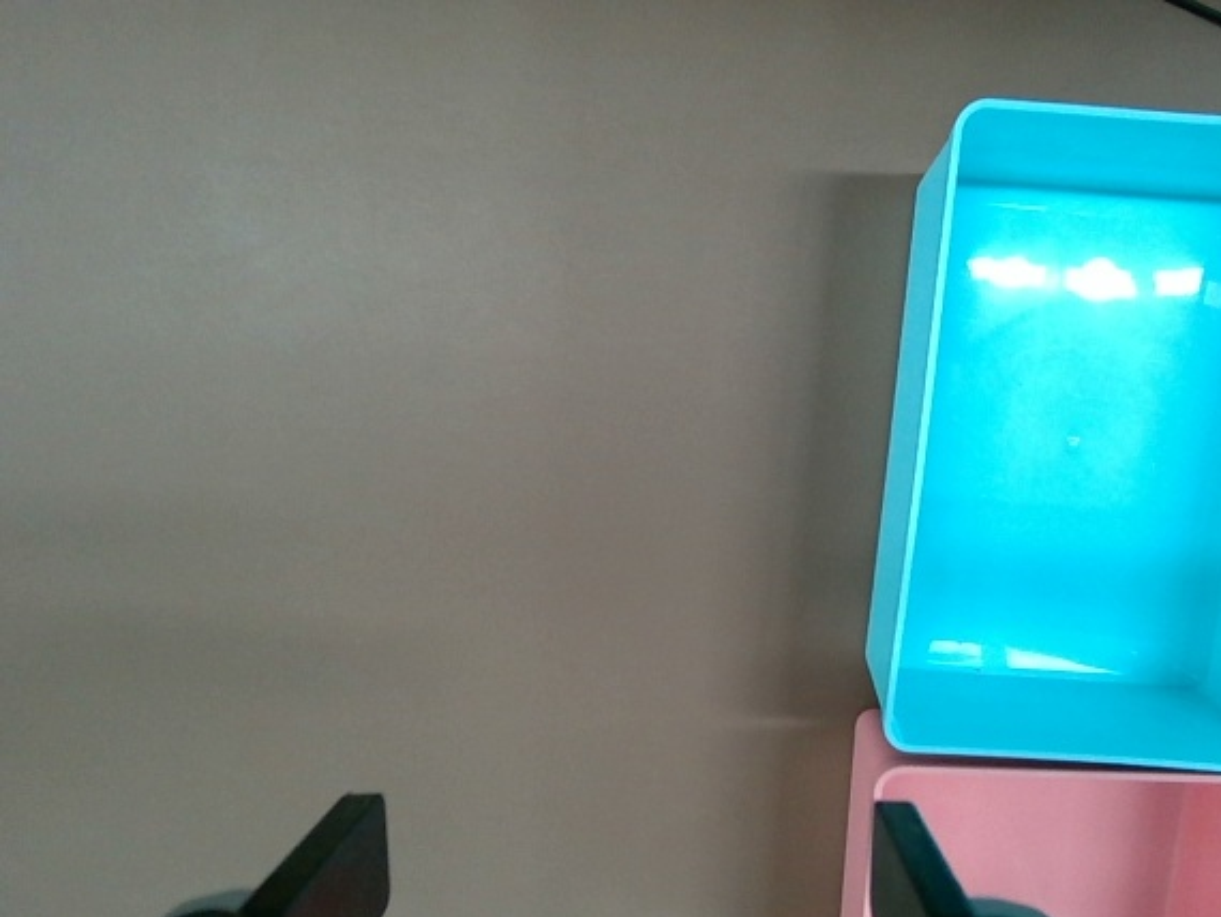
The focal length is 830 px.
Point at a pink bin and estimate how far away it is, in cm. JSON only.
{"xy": [1136, 858], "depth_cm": 54.8}
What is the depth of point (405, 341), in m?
0.496
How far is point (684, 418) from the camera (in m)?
0.503
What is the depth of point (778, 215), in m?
0.483
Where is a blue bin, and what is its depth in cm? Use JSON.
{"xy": [1125, 551], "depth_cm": 51.6}
